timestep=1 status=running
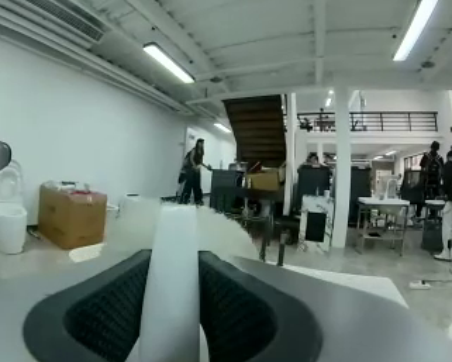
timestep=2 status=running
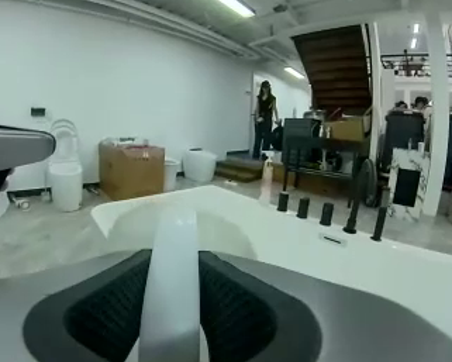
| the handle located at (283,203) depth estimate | 1.01 m. |
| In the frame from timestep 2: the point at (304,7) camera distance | 2.76 m. |
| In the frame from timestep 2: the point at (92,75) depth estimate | 2.26 m. |
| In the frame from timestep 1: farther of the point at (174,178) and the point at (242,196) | The point at (174,178). |
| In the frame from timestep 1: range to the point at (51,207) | 2.13 m. |
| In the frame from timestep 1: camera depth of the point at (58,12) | 1.44 m. |
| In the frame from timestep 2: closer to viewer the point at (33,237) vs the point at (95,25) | The point at (33,237). |
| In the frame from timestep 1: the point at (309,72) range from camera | 3.54 m. |
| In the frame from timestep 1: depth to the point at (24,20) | 1.29 m. |
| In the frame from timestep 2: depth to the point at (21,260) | 1.01 m. |
